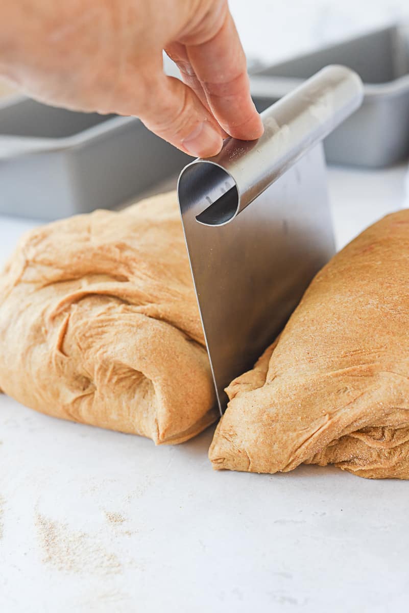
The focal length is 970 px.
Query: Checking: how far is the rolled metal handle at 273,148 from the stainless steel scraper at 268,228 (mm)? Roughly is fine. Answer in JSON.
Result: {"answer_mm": 56}
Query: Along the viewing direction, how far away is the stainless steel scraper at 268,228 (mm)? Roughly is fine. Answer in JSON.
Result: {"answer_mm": 402}
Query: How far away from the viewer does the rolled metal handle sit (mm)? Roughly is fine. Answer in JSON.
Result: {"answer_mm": 351}
